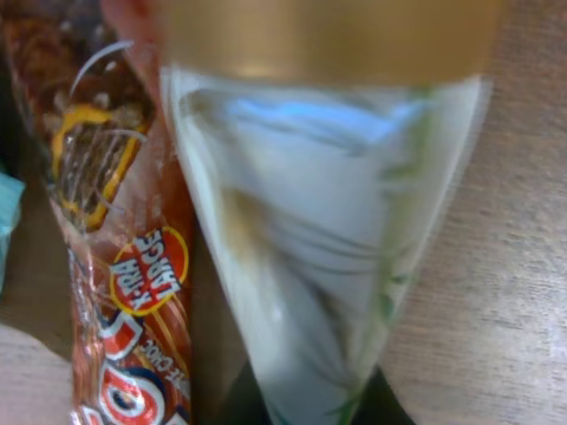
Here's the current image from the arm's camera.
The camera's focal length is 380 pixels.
Say how far pixel [357, 191] is from pixel [320, 45]. (in centimeters) Answer in JSON. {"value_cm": 3.3}
Pixel [541, 93] to pixel [230, 60], how far? (in centimeters) Answer in JSON. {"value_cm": 6.9}
Could you estimate how far pixel [320, 45] is from the camera? (in centimeters) Answer in JSON. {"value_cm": 8.0}
More than 16 cm between the camera and pixel [119, 148]? Answer in JSON. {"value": false}
From this vantage point, how far off is pixel [541, 93]? (in centimeters) Answer in JSON. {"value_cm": 8.0}
So how far is pixel [62, 346] from pixel [14, 387]? (in centimeters) Answer in JSON. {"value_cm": 3.9}
Guess how far pixel [14, 387] is from the lens. (in centimeters) Answer in JSON. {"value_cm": 16.4}
